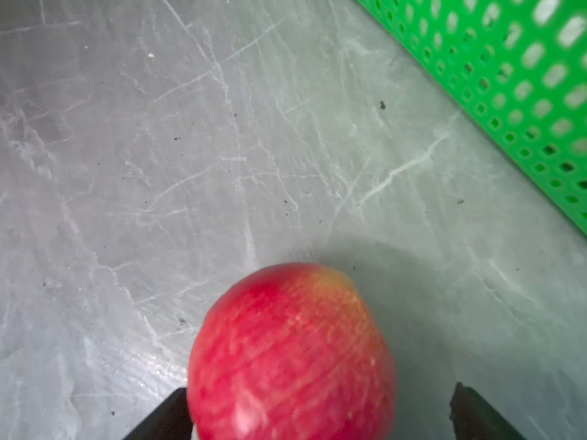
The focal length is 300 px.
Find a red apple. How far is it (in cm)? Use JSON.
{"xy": [292, 370], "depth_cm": 6.7}
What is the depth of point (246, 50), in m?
0.151
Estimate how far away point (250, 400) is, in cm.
6.5
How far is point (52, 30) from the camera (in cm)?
16.1
